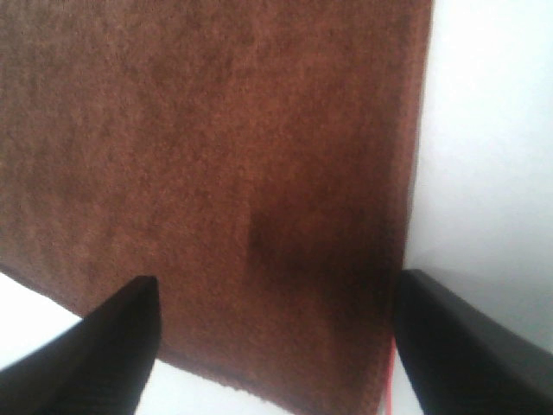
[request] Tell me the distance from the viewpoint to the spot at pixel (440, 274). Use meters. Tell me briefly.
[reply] The distance between the lens and the spot at pixel (440, 274) is 0.12 meters.
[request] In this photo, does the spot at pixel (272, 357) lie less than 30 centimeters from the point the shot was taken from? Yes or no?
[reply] yes
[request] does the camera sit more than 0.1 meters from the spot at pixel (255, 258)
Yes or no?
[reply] yes
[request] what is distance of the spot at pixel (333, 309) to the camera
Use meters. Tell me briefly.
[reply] The camera sees the spot at pixel (333, 309) at a depth of 0.13 meters.
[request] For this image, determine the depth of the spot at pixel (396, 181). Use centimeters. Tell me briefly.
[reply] The spot at pixel (396, 181) appears at a camera distance of 12 centimeters.
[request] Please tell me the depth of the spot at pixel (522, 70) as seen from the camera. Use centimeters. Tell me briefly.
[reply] The distance between the lens and the spot at pixel (522, 70) is 10 centimeters.
